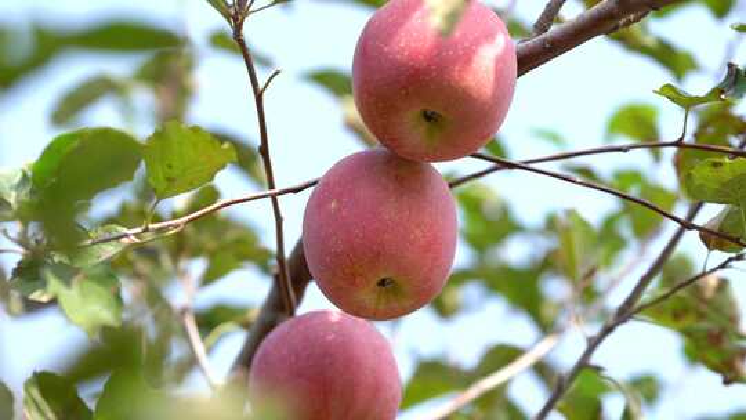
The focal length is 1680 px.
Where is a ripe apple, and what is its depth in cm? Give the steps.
Location: (380, 234)
Edges: (376, 318), (384, 149)
Size in the image = √((384 − 376)² + (318 − 149)²) = 169 px
Actual size ≈ 7.7 cm
Depth = focal length × actual size / size in the image = 1680 × 7.7 / 169 = 76.5 cm
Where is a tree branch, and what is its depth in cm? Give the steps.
Location: (267, 163)
Edges: (239, 14), (292, 312)
Size in the image = √((292 − 239)² + (312 − 14)²) = 303 px
Actual size ≈ 15.6 cm
Depth = focal length × actual size / size in the image = 1680 × 15.6 / 303 = 86.5 cm
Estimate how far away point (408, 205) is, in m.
0.765
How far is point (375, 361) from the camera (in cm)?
82.0
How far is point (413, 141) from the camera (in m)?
0.750
